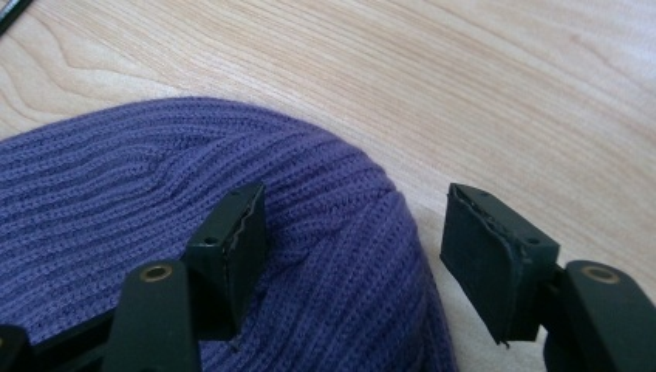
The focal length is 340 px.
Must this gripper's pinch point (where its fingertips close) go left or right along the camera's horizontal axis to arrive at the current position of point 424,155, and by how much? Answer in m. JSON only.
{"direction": "right", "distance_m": 0.028}

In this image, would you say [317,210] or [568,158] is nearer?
[317,210]

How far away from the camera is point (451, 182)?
12.5 centimetres

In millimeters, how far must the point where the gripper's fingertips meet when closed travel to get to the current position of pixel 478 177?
50

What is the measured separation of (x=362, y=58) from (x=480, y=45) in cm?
4.9

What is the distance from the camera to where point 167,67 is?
0.480ft

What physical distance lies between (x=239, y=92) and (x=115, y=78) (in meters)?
0.057

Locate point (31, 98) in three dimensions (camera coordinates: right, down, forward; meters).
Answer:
(-0.130, -0.038, 0.147)

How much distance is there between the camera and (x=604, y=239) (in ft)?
0.382

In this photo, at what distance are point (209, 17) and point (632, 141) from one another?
179mm

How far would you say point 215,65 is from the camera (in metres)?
0.145

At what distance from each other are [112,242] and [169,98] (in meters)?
0.059

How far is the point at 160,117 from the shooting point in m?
0.119

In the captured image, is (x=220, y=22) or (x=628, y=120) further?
(x=220, y=22)

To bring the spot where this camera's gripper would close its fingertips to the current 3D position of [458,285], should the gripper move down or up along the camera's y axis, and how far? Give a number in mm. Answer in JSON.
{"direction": "down", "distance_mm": 25}

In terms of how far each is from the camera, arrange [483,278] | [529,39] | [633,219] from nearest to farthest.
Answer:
[483,278] < [633,219] < [529,39]

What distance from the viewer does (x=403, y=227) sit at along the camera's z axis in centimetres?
9.2

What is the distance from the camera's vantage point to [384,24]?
0.474 ft

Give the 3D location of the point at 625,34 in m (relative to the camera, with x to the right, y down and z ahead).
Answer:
(0.121, -0.061, 0.136)

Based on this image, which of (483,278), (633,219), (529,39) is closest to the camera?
(483,278)

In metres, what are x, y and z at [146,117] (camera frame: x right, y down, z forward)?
(-0.065, -0.025, 0.121)

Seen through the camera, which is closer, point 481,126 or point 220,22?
point 481,126

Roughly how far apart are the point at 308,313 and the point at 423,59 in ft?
0.359

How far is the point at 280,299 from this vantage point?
0.089m

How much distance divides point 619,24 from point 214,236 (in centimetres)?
17.6

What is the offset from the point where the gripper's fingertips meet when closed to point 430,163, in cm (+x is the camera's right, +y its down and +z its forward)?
(3.0, -1.5, 1.5)

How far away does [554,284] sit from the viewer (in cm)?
6.7
